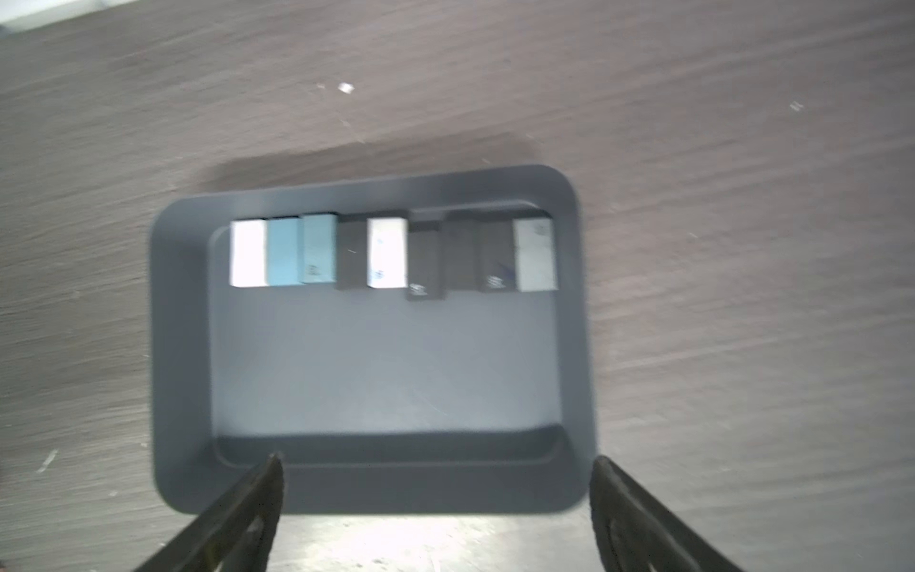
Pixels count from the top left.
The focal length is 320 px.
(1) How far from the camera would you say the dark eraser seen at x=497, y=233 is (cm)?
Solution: Its depth is about 21.7 centimeters.
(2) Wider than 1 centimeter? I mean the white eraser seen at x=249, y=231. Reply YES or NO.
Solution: YES
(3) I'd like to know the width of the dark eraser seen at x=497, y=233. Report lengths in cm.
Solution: I'd estimate 2.4 centimeters.
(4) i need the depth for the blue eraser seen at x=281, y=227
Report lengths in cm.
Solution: It's roughly 22.9 centimeters from the lens.
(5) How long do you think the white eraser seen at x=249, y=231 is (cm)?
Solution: I'd say 4.5 centimeters.
